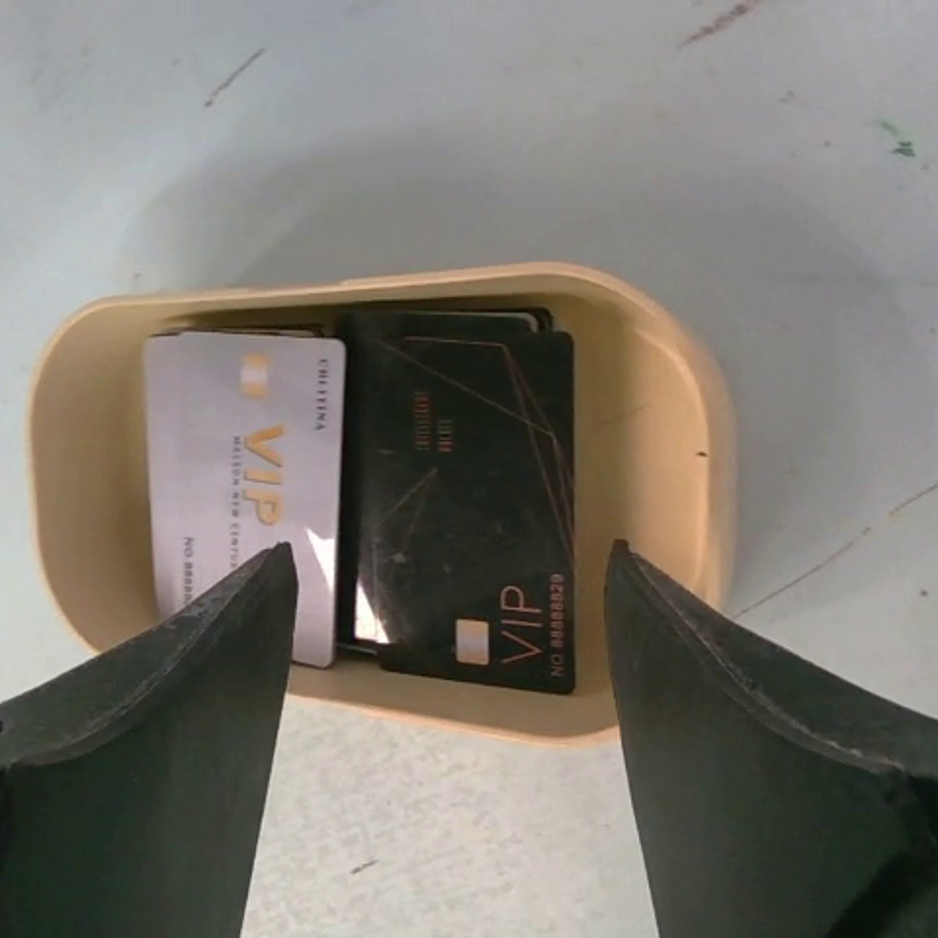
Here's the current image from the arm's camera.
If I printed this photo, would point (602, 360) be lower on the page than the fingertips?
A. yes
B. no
B. no
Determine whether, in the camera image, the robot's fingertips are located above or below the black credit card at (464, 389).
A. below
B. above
A. below
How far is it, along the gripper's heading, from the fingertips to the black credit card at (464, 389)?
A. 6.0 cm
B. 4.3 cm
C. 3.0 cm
A. 6.0 cm
